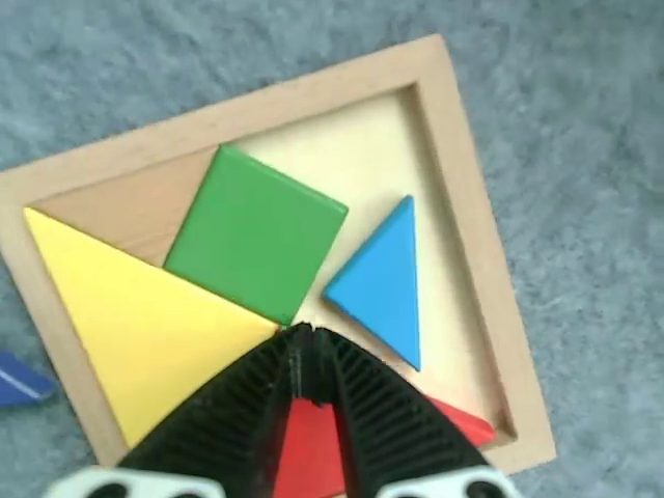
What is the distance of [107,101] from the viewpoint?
119 millimetres

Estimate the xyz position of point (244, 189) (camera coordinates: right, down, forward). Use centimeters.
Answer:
(-2.5, -1.5, 11.5)

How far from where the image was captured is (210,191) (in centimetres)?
11.4

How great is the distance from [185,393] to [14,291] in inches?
2.12

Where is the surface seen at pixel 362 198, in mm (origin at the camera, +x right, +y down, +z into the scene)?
(5, -13, 124)

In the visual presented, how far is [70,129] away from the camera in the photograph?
0.120m

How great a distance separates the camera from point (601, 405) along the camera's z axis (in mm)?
140

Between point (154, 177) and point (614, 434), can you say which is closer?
point (154, 177)

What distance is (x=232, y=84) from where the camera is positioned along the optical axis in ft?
0.396

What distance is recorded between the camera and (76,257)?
0.116 metres

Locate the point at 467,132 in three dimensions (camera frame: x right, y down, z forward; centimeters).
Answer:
(3.1, -2.9, 11.7)

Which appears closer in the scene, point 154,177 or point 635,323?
point 154,177

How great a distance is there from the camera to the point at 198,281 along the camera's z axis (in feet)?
0.387

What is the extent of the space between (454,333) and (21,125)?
12.7cm

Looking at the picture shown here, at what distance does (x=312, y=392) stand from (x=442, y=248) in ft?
0.168

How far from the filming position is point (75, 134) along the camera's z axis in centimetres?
12.0

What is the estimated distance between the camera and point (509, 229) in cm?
13.0

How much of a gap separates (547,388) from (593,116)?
0.078 meters

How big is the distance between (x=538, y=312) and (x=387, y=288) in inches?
1.85

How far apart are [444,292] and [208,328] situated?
6.4cm

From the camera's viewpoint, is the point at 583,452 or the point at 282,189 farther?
the point at 583,452
